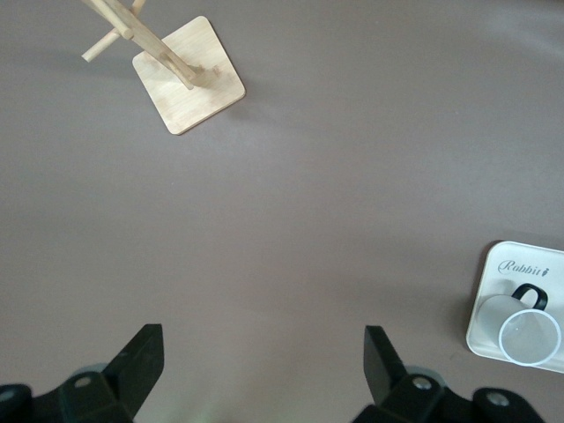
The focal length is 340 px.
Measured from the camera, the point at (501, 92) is 0.592 m away.
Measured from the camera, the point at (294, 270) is 0.651 m away.
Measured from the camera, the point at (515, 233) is 0.615 m away.
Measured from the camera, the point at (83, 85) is 0.645 m away.
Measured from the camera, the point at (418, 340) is 0.648 m away.
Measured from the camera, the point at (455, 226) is 0.622 m away.
